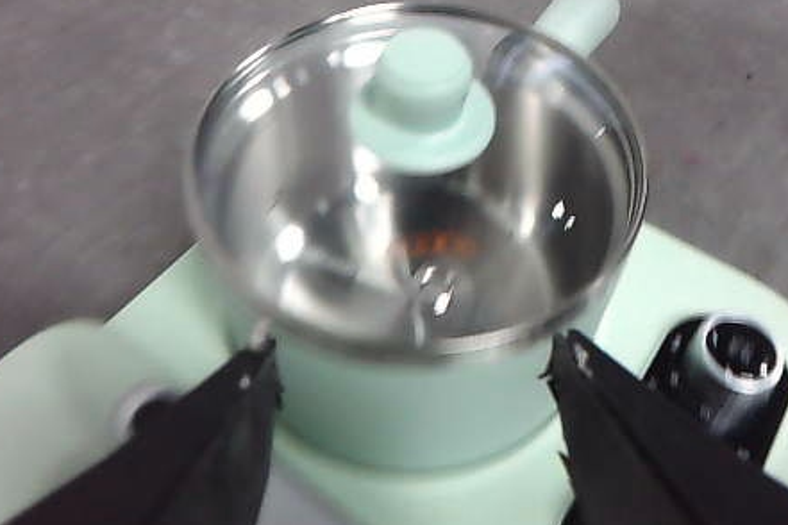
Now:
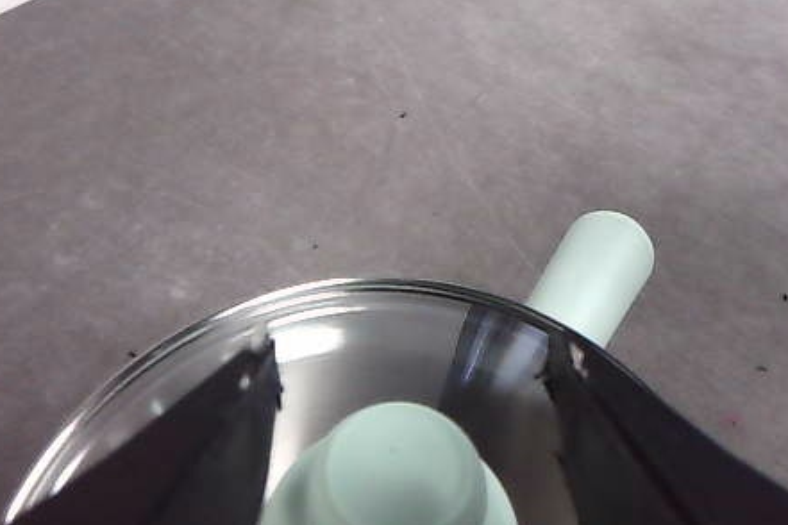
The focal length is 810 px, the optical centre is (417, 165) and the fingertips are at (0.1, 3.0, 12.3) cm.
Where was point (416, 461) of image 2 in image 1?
[438, 52]
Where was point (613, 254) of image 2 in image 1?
[589, 7]
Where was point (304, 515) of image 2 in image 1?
[374, 93]
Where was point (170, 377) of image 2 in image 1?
[288, 61]
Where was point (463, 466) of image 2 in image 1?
[463, 60]
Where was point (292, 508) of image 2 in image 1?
[367, 94]
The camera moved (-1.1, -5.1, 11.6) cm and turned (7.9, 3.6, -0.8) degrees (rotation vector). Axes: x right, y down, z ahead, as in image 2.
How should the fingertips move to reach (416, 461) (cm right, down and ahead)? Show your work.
Same point in image 1: (438, 52)
Lens distortion: small
With the camera's turn undone = (438, 52) rotated by (-7.9, -3.6, 0.8) degrees = (388, 164)
Disparity in y = 164 - 461 = -297 px
Pixels from centre = 164 - 165 = -1 px
Depth = (focal length * move down - pixels from centre * move ahead) / disparity = (810 * (-5.1) - (-1) * 11.6) / (-297) = (-4131 - (-11.6)) / (-297) = -4119.4 / (-297) = 13.9 cm
Right of the camera = (x - centre x) * depth / focal length = (416 - 417) * 13.9 / 810 = 0.0 cm
Down from the camera = (y - centre y) * depth / focal length = (461 - 165) * 13.9 / 810 = 5.1 cm
From the fingertips = (right, down, depth) - fingertips = (0.0, 5.1, 13.9) - (0.1, 3.0, 12.3) = (-0.1, 2.1, 1.6) cm
Between the fingers? no
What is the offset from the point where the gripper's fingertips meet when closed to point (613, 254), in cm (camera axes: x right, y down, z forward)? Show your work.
Same point in image 1: (589, 7)
Lens distortion: small
With the camera's turn undone = (589, 7) rotated by (-7.9, -3.6, 0.8) degrees = (535, 124)
Disparity in y = 124 - 254 = -130 px
Pixels from centre = 124 - 165 = -41 px
Depth = (focal length * move down - pixels from centre * move ahead) / disparity = (810 * (-5.1) - (-41) * 11.6) / (-130) = (-4131 - (-475.6)) / (-130) = -3655.4 / (-130) = 28.1 cm
Right of the camera = (x - centre x) * depth / focal length = (613 - 417) * 28.1 / 810 = 6.8 cm
Down from the camera = (y - centre y) * depth / focal length = (254 - 165) * 28.1 / 810 = 3.1 cm
From the fingertips = (right, down, depth) - fingertips = (6.8, 3.1, 28.1) - (0.1, 3.0, 12.3) = (6.7, 0.1, 15.8) cm
Between the fingers? no
